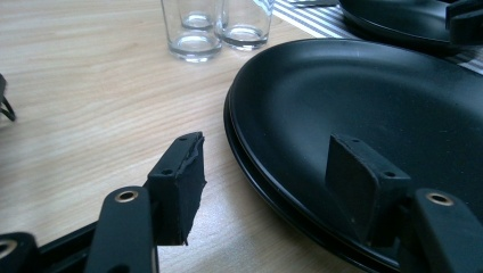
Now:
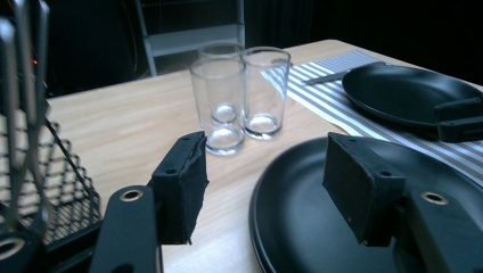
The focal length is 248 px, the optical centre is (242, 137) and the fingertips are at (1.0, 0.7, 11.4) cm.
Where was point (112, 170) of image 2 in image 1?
[39, 68]
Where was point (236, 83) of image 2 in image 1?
out of view
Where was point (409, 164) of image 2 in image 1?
[421, 71]
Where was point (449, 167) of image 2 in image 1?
[471, 72]
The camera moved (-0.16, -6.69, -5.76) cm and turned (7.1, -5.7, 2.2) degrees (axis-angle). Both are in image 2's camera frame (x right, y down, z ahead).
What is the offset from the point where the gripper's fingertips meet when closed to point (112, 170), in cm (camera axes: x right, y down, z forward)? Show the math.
In image 1: (39, 68)
Lens distortion: small
With the camera's turn undone = (39, 68) rotated by (-7.1, 5.7, -2.2) degrees = (80, 110)
Parallax in y = 110 - 170 = -60 px
Pixels from centre = 110 - 137 = -27 px
Depth = (focal length × move down - pixels from centre × move ahead) / parallax = (248 × (-6.69) - (-27) × (-5.76)) / (-60) = (-1659.12 - 155.52) / (-60) = -1814.64 / (-60) = 30.2 cm
Right of the camera = (x - centre x) × depth / focal length = (112 - 242) × 30.2 / 248 = -15.8 cm
Down from the camera = (y - centre y) × depth / focal length = (170 - 137) × 30.2 / 248 = 4.0 cm
Offset = (right, down, depth) - fingertips = (-15.8, 4.0, 30.2) - (1.0, 0.7, 11.4) = (-16.8, 3.3, 18.8) cm
Is that point where the fingertips would close? no
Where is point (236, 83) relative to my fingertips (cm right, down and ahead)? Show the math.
In image 1: out of view, so can't triangulate
Estimated depth ≈ 26.8 cm
Right of the camera = (x - centre x) × depth / focal length = (236 - 242) × 26.8 / 248 = -0.6 cm
Down from the camera = (y - centre y) × depth / focal length = (83 - 137) × 26.8 / 248 = -5.8 cm
Offset = (right, down, depth) - fingertips = (-0.6, -5.8, 26.8) - (1.0, 0.7, 11.4) = (-1.6, -6.5, 15.4) cm
Is that point where the fingertips would close? no
